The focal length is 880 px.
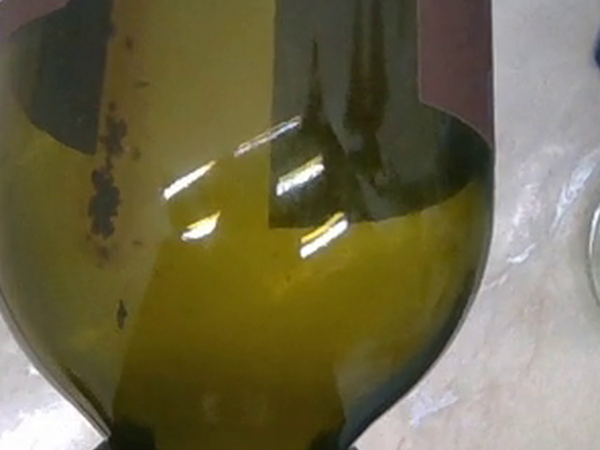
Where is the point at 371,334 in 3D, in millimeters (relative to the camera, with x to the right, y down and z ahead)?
(9, 14, 107)

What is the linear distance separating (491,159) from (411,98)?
0.02 meters

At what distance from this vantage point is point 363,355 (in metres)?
0.11

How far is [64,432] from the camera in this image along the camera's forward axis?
0.945 ft

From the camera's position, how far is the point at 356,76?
103 millimetres

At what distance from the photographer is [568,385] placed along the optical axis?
322mm

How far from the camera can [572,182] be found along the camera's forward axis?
1.020 feet

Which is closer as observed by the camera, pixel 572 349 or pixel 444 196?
pixel 444 196

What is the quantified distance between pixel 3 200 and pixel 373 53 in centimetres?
4.9

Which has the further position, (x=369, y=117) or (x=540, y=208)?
(x=540, y=208)

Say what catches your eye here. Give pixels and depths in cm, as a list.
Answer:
- wine bottle [238, 121]: 10.0 cm

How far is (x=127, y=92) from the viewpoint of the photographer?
3.98 inches

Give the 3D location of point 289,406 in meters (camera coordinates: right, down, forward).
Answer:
(-0.001, 0.022, 0.107)

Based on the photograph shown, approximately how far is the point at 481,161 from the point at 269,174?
33 millimetres

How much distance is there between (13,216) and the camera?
108 mm

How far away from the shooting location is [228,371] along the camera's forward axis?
10.3cm

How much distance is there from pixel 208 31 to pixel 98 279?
0.102 ft
